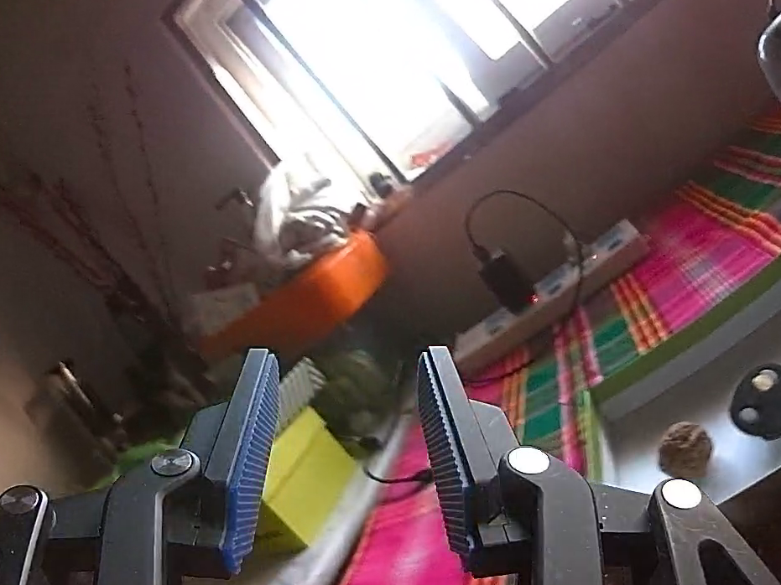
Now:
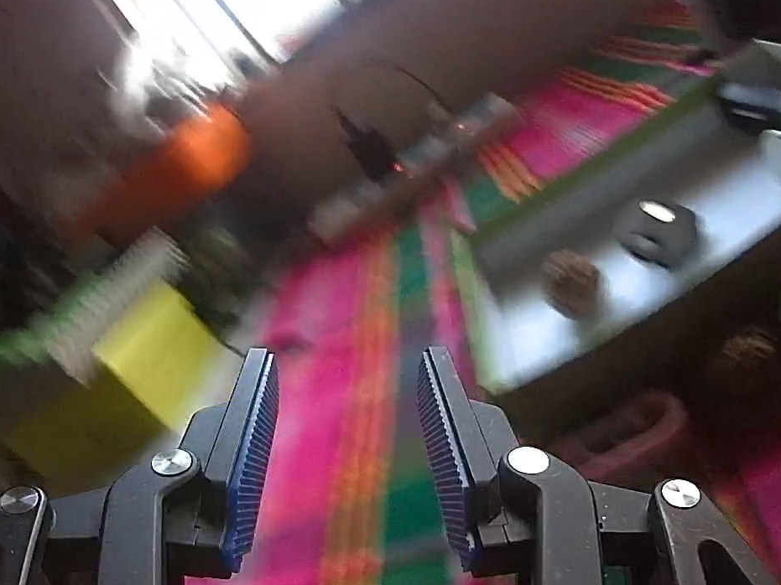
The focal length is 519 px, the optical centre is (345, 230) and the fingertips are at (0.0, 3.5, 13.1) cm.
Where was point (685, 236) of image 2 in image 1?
out of view
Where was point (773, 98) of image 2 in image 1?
out of view
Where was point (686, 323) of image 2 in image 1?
[772, 503]
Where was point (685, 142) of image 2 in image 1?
out of view
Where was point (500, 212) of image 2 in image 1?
[624, 358]
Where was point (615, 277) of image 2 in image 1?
[722, 449]
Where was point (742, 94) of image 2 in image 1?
out of view
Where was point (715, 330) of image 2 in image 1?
out of view
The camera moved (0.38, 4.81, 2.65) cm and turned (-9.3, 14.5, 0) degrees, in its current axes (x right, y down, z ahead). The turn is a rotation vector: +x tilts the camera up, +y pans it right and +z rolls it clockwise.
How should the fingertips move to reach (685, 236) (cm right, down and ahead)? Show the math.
Match in image 1: out of view, so can't triangulate
Depth ≈ 19.9 cm
Right of the camera ≈ 15.4 cm
Down from the camera ≈ 0.3 cm
From the fingertips = (right, down, depth) - fingertips = (15.4, 0.3, 19.9) - (0.0, 3.5, 13.1) = (15.4, -3.2, 6.8) cm
Between the fingers? no
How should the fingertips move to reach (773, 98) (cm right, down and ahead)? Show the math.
Match in image 1: out of view, so can't triangulate
Depth ≈ 19.8 cm
Right of the camera ≈ 22.7 cm
Down from the camera ≈ -7.0 cm
From the fingertips = (right, down, depth) - fingertips = (22.7, -7.0, 19.8) - (0.0, 3.5, 13.1) = (22.7, -10.5, 6.7) cm
Between the fingers? no
